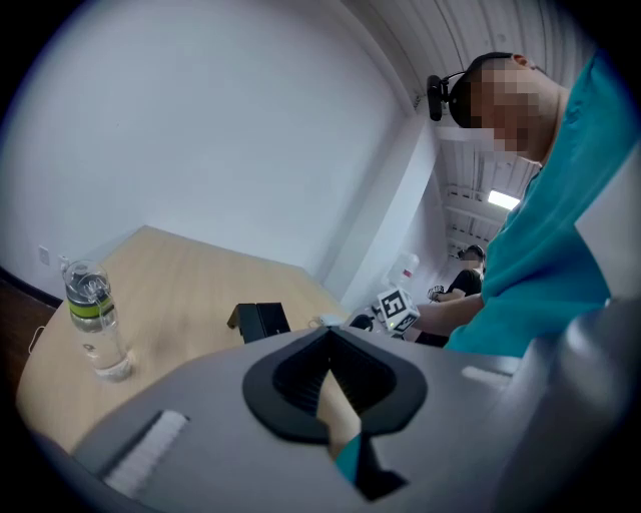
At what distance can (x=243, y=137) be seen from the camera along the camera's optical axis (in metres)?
0.591

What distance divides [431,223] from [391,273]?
1779mm

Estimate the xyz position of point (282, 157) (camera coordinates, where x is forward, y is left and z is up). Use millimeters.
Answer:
(748, 219, 544)

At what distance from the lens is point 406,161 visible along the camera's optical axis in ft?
3.504

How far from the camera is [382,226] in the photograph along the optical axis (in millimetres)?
1146

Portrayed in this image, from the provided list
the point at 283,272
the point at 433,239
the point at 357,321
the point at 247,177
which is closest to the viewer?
the point at 357,321

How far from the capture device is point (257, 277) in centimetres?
66.0

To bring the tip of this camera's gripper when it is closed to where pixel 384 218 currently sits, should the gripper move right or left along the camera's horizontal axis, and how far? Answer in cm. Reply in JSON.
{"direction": "right", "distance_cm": 47.6}

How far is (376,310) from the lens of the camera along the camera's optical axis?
333 mm

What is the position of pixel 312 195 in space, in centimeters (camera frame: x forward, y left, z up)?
(95.8, 6.1, 39.0)

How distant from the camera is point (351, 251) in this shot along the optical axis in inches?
49.26

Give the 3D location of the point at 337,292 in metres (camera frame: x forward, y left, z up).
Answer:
(1.252, -0.125, -0.314)

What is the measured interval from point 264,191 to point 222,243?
0.368 meters

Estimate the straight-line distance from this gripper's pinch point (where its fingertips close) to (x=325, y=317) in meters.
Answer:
0.489

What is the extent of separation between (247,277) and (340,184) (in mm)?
873

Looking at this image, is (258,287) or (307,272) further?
(307,272)

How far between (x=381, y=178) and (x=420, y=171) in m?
0.444

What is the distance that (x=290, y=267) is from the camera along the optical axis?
101.8 cm

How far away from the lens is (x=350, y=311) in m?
1.361

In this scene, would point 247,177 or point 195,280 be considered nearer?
point 195,280

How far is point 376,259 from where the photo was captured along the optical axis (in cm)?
127.0

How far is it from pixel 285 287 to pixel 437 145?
209.5 cm

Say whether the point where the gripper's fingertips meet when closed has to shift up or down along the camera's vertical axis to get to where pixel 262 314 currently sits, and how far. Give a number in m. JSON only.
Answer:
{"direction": "down", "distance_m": 0.081}

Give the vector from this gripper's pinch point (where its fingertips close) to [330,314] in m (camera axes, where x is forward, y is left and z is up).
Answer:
(0.545, -0.027, -0.214)

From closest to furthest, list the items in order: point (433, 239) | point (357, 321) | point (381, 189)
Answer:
point (357, 321), point (381, 189), point (433, 239)

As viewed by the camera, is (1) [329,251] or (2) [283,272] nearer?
(2) [283,272]

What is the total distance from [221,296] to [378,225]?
1.106 metres
